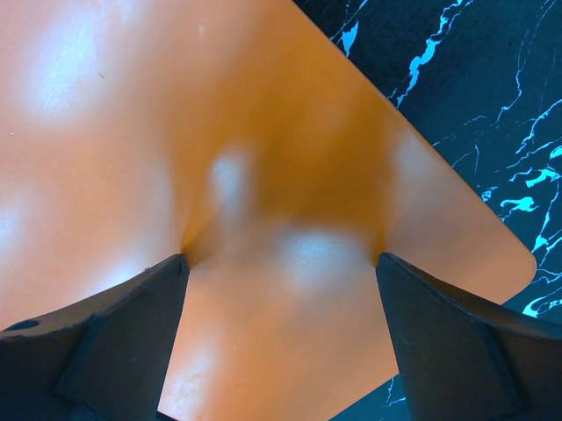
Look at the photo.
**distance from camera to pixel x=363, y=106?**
About 4.7 inches from the camera.

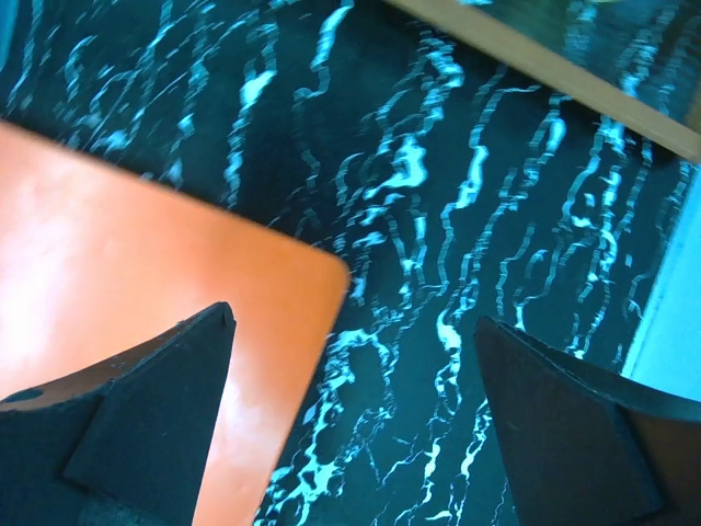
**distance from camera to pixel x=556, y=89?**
About 13.1 inches from the camera.

